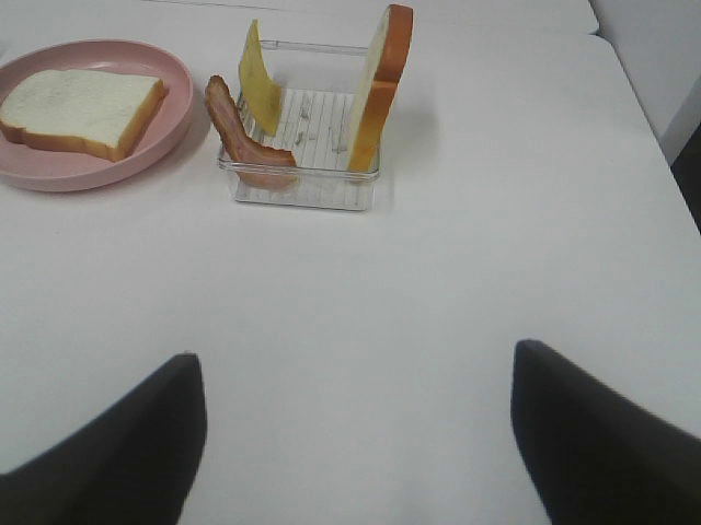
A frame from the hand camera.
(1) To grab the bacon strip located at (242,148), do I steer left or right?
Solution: left
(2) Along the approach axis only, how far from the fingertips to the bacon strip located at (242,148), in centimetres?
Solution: 35.8 centimeters
